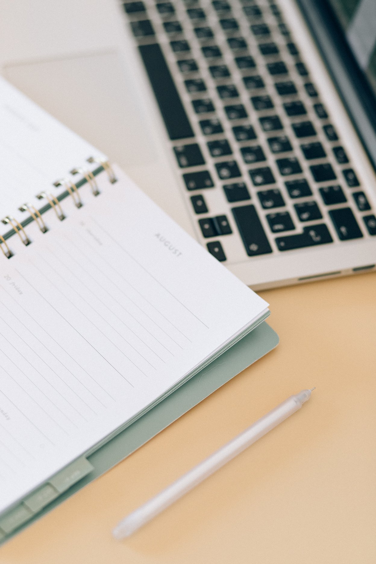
Input: The shift key seen at [251, 230], length end to end?
Output: 38 mm.
Input: Would the white pen go between two walls 20 mm apart? Return a boolean.
Output: True
Input: how long is the white pen
Output: 152 mm.
Input: Distance of the white pen seen at [210, 465] relative to the spacebar key seen at [166, 92]?
Output: 308 mm.
Input: the depth at the white pen?
Output: 470 mm.
Input: So how long's the spacebar key seen at [166, 92]?
Output: 81 mm.
